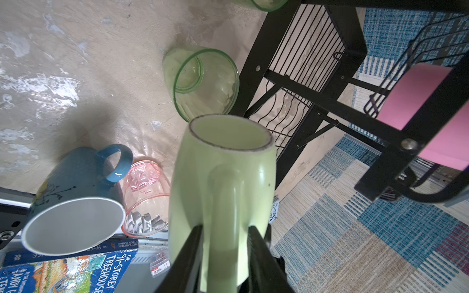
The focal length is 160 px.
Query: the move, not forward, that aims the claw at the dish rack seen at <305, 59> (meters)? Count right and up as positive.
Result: 0.172, 0.078
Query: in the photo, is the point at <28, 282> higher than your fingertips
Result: no
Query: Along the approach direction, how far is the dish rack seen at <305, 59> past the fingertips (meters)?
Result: 0.333
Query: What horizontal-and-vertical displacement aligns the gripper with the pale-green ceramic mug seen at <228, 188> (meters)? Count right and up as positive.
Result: 0.001, 0.029
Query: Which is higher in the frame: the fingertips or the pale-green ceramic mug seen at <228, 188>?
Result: the pale-green ceramic mug seen at <228, 188>
